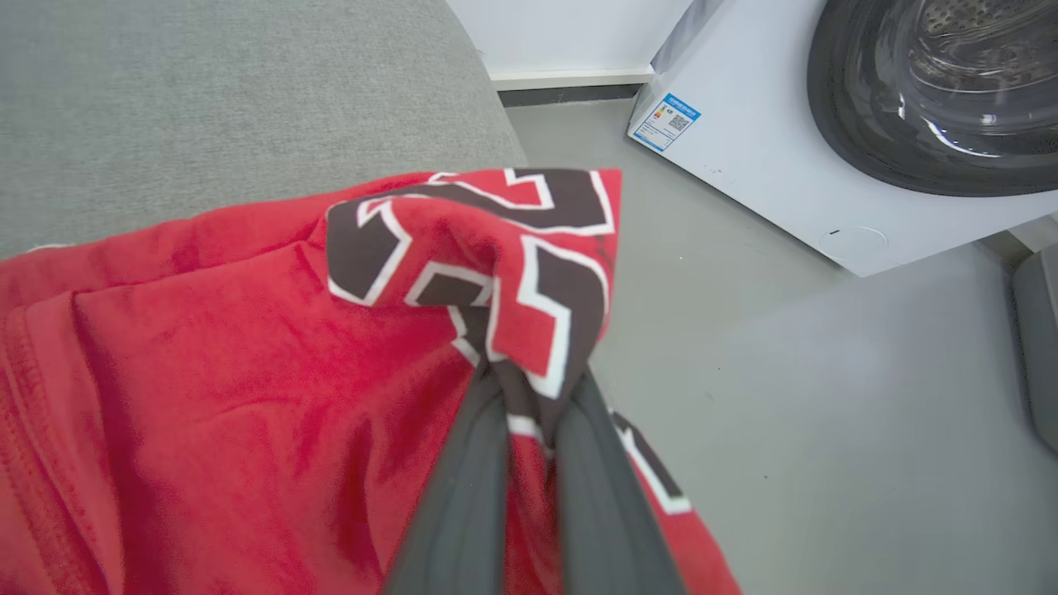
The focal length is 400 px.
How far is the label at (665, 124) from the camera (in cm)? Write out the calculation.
Real size ≈ 9.1 cm
Opposite edges: (648, 145), (684, 103)
Size in the image = √((684 − 648)² + (145 − 103)²) = 55 px
Distance = focal length × real size / size in the image = 400 × 9.1 / 55 = 66.2 cm
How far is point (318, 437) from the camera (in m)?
0.14
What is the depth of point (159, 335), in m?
0.14
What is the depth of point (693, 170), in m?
0.74
